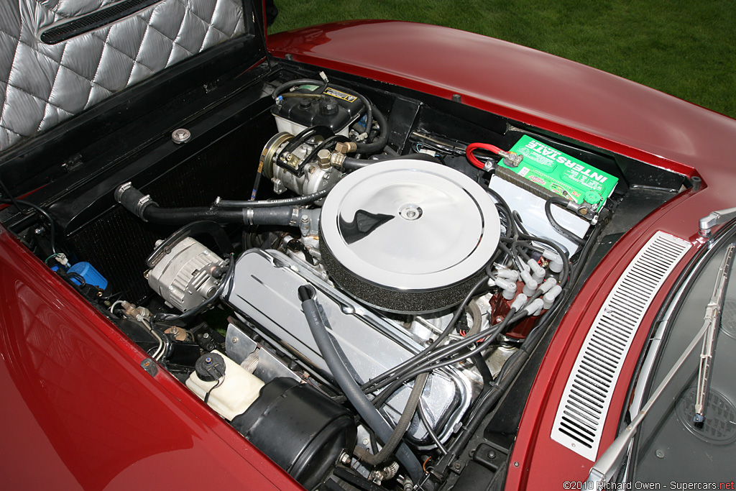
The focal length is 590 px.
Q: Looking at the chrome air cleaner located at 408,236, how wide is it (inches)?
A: 13.6
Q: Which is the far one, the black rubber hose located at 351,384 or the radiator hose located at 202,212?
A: radiator hose
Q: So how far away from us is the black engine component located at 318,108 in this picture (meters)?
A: 1.499
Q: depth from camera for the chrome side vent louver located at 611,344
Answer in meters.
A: 1.039
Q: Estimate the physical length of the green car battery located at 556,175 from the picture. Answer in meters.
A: 0.260
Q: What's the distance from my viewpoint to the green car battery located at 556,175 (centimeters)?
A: 135.9
